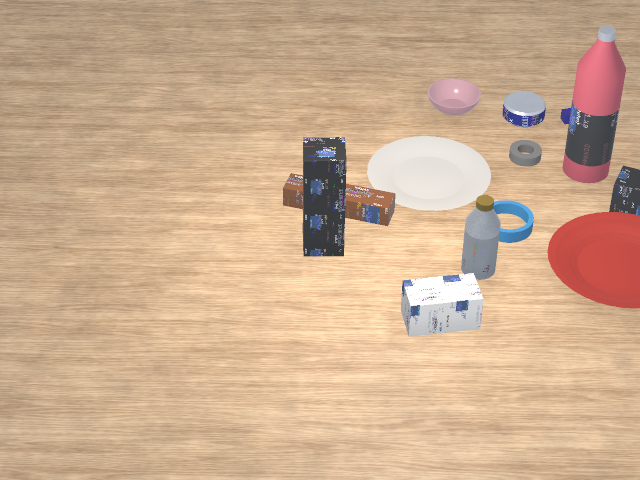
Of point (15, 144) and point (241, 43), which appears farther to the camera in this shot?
point (241, 43)

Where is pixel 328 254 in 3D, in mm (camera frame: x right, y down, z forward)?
(15, 26, 2599)

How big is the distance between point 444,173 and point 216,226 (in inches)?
17.93

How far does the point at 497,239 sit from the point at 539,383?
0.931ft

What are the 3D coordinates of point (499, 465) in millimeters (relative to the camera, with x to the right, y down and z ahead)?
(274, 344, 2228)

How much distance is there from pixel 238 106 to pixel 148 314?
63.6cm

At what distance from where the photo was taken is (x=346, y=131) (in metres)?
2.898

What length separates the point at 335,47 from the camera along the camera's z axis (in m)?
3.136

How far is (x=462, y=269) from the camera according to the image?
8.437 ft

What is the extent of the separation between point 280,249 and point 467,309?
0.381m

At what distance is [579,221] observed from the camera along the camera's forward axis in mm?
2652

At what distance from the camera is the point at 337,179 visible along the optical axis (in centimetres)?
249.2

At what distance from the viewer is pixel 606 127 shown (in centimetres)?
269.7

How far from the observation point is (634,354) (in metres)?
2.418

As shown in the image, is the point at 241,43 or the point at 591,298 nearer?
the point at 591,298

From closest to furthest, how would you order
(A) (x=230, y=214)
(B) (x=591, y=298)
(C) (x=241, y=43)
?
1. (B) (x=591, y=298)
2. (A) (x=230, y=214)
3. (C) (x=241, y=43)

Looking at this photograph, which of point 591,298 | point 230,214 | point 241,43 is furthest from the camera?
point 241,43

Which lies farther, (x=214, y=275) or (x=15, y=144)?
(x=15, y=144)

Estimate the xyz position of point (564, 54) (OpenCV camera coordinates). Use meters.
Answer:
(0.523, -0.396, 3.124)

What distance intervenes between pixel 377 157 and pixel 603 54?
0.473 meters

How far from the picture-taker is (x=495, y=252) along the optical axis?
253.5cm

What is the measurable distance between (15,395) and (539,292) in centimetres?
90.4

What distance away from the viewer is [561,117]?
293.4 cm
